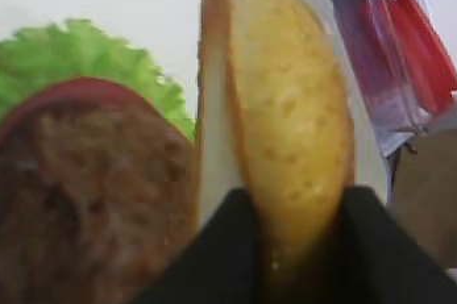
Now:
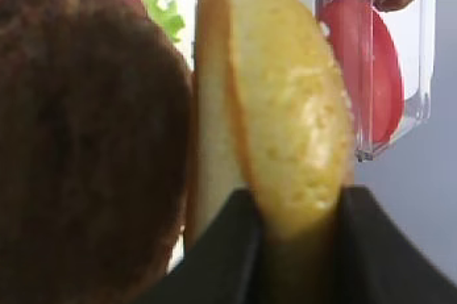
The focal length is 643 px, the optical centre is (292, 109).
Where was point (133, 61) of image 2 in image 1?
[116, 142]
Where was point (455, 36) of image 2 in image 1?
out of view
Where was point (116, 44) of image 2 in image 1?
[96, 136]
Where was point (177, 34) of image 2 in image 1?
[177, 97]
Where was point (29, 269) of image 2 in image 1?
[68, 301]
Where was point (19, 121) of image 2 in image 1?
[30, 211]
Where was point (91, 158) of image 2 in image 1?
[99, 218]
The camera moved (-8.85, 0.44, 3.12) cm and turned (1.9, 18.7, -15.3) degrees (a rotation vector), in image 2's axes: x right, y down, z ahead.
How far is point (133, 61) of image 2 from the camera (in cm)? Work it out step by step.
In image 1: (116, 142)
Lens distortion: small
Corrected for the turn = (116, 142) rotated by (-1.9, -18.7, 15.3) degrees = (-146, 84)
Parallax in x = -146 - 133 = -279 px
Pixels from centre = -146 - 292 = -438 px
Depth = (focal length * move right - pixels from centre * move ahead) / parallax = (643 * (-8.85) - (-438) * 3.12) / (-279) = (-5690.55 - (-1366.56)) / (-279) = -4323.99 / (-279) = 15.5 cm
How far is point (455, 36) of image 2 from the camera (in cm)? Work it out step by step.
In image 1: out of view, so can't triangulate
Depth by eye: about 143.7 cm
